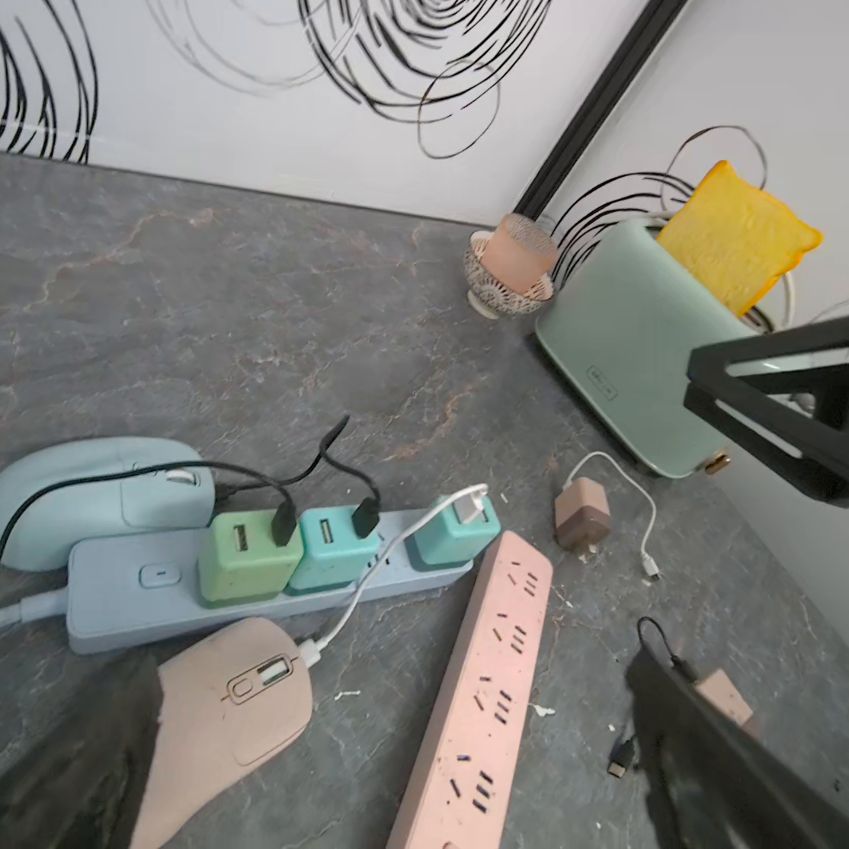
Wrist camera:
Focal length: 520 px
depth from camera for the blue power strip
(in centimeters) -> 24.1
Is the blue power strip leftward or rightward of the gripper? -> left
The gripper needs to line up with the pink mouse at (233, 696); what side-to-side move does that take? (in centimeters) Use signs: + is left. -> 6.9
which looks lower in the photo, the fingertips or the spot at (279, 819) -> the spot at (279, 819)
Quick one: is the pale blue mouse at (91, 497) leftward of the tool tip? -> yes
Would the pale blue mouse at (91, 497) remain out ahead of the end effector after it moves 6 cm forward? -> yes
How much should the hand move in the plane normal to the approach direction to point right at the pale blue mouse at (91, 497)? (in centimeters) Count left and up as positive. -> (14.7, -6.9)
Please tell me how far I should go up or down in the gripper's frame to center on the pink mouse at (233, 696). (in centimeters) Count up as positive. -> -12.6
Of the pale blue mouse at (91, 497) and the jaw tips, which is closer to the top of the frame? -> the pale blue mouse at (91, 497)
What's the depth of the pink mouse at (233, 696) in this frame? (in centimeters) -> 22.7
